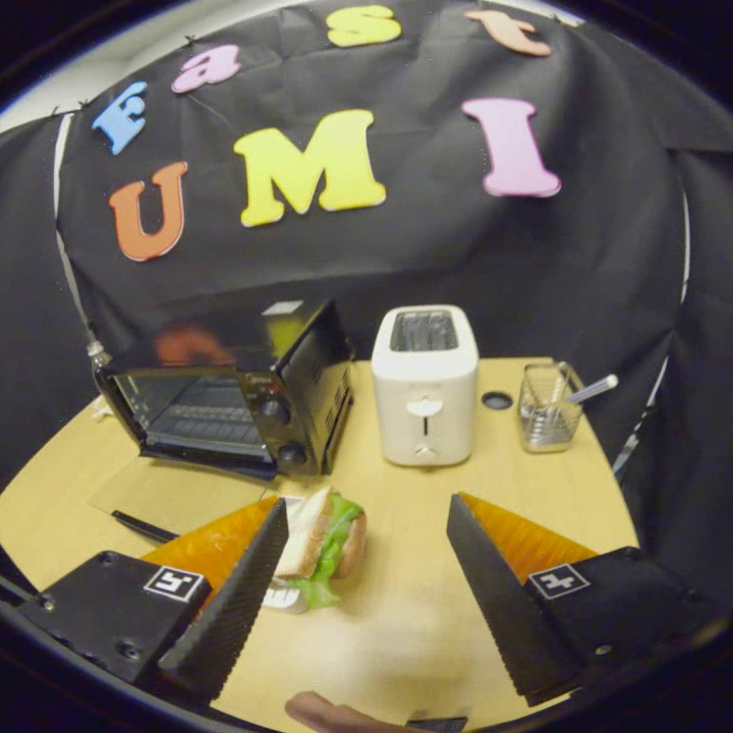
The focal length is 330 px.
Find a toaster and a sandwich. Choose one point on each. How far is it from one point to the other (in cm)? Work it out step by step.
Toaster: at (431, 431), depth ≈ 39.3 cm
Sandwich: at (327, 517), depth ≈ 25.0 cm
Difference in the image plane ≈ 12.9 cm
Depth difference = 39.3 - 25.0 = 14.3 cm
Total distance = √(difference in the image plane² + depth difference²) = √(12.9² + 14.3²) = 19.3 cm
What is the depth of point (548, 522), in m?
0.300
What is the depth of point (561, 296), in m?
0.643
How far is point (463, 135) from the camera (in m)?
0.496
